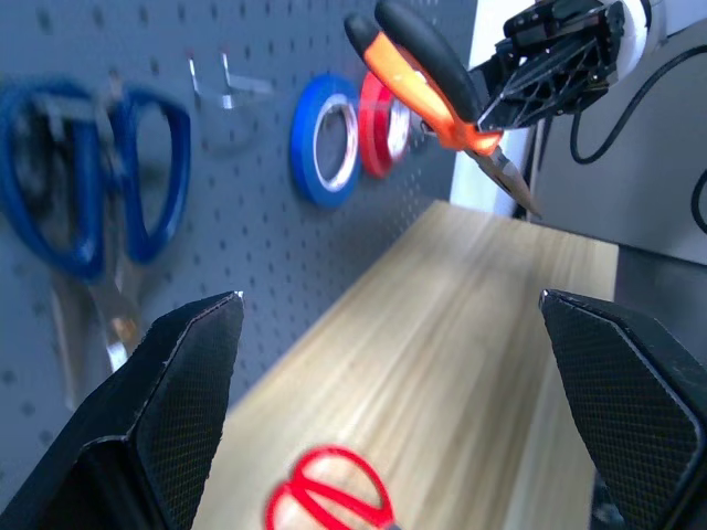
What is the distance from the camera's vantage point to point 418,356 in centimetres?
43.7

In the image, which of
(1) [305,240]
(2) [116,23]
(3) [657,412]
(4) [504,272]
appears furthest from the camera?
(4) [504,272]

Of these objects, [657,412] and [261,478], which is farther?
[261,478]

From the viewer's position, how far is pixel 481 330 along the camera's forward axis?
1.550 feet

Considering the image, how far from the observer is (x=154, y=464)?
0.202ft

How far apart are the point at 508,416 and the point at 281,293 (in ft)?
0.751

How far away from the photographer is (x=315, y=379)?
1.343 feet

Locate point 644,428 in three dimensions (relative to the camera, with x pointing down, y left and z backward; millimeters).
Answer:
(25, -45, -68)

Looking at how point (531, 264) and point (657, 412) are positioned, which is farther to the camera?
point (531, 264)

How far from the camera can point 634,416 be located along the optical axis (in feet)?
0.230

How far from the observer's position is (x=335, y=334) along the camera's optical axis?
0.461 metres

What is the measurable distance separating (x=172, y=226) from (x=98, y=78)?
7.3 centimetres

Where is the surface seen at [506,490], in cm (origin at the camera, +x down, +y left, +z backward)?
(17.0, -11.5, -32.7)

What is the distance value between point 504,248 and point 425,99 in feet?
1.464

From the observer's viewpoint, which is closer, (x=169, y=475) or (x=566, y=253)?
(x=169, y=475)

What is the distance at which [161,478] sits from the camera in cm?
6.3

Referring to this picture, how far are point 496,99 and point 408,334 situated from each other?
11.62 inches

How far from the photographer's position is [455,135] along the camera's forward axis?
21.9 centimetres

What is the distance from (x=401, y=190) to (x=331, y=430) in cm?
33.7

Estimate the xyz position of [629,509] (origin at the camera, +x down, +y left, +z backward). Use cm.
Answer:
(4.0, -4.5, -7.0)

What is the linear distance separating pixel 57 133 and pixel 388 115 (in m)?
0.304

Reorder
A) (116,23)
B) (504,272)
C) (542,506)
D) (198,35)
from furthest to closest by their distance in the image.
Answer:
(504,272), (542,506), (198,35), (116,23)

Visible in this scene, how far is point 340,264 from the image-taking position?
486 mm
